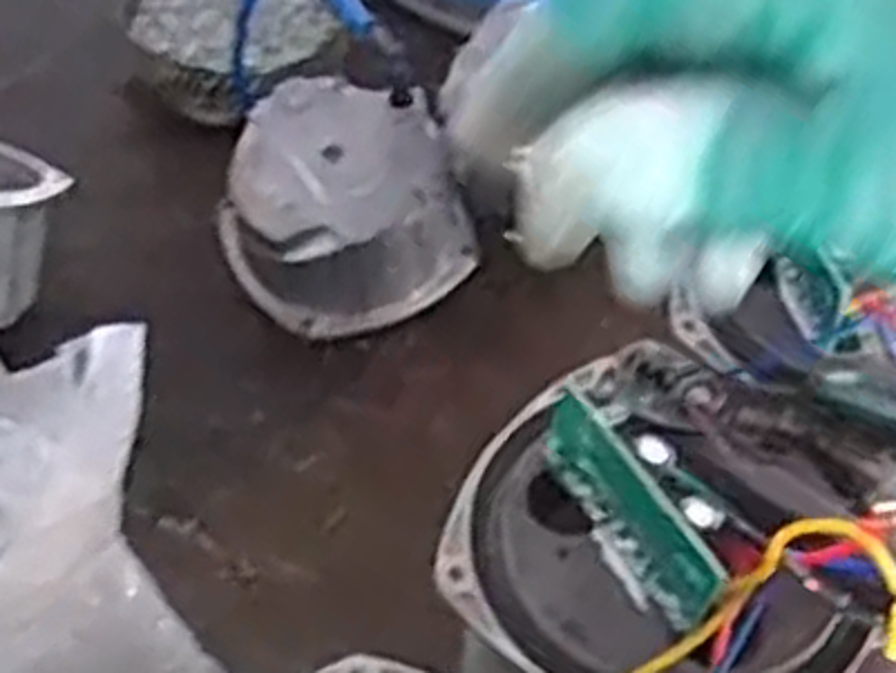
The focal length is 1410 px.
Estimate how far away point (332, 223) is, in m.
0.742
